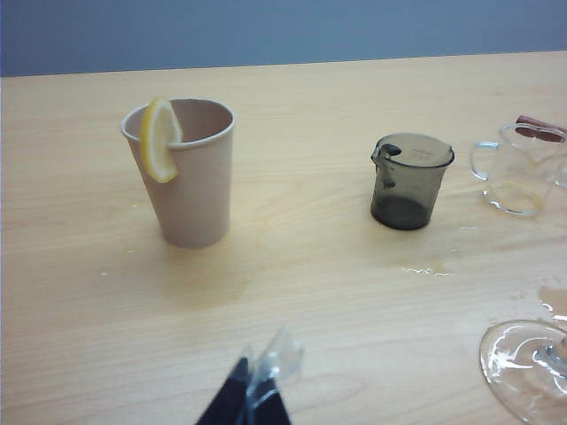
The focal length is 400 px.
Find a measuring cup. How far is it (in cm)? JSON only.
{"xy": [412, 181], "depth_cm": 30.1}
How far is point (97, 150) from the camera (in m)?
0.432
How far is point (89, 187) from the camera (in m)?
0.374
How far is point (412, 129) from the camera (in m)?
0.491
